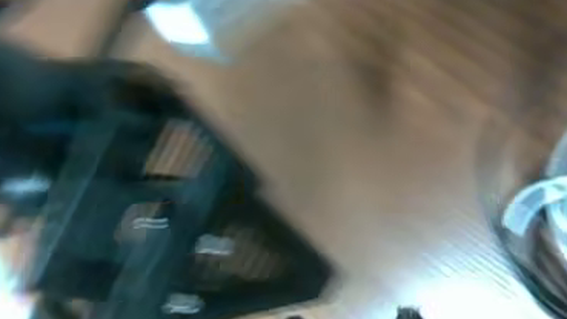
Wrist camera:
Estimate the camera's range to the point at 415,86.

I'd estimate 30.6 centimetres.

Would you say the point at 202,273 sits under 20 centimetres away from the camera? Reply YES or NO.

YES.

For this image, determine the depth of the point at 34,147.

16.5 centimetres from the camera.

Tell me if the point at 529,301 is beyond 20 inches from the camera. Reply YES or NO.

NO.

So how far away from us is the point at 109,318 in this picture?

Somewhere near 14.4 centimetres.

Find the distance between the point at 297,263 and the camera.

17.8 centimetres.

